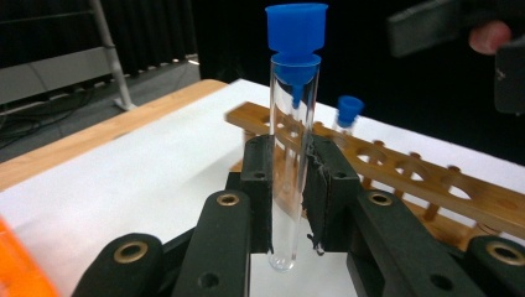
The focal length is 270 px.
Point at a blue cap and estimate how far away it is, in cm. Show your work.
Position in the image: (351, 105)
Opposite edges: (351, 97), (351, 124)
Size in the image = 124 - 97 = 27 px
True size ≈ 2.0 cm
Depth = focal length * true size / size in the image = 270 * 2.0 / 27 = 20.0 cm
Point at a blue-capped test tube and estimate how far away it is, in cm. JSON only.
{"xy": [296, 20], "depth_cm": 5.8}
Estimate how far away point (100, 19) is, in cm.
138.8
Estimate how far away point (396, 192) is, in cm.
25.1
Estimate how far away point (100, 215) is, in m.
0.267
